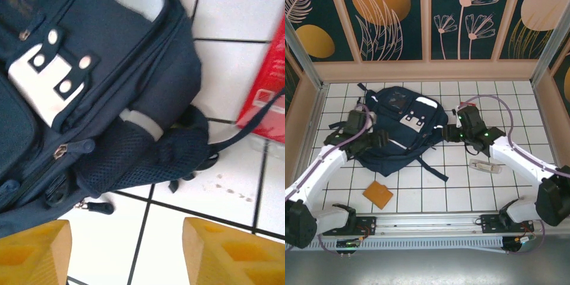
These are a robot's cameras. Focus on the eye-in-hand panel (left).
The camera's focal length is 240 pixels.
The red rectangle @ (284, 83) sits 23.6 cm from the gripper's fingertips.
